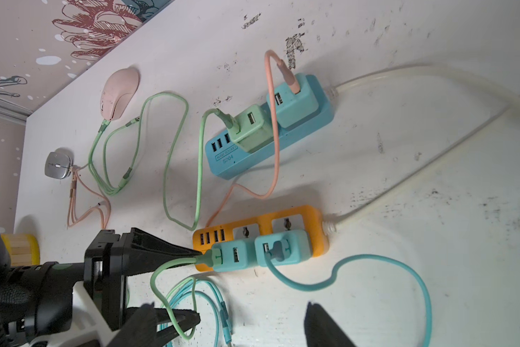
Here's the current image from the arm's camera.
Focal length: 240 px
Compared with the jaws, is the orange strip at (296, 217) on the left or the right? Format: JSON

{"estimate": "right"}

Tell me whether the jaws would still fall short of the orange strip at (296, 217) once pushed 6 cm along their axis. Format: JSON

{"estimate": true}

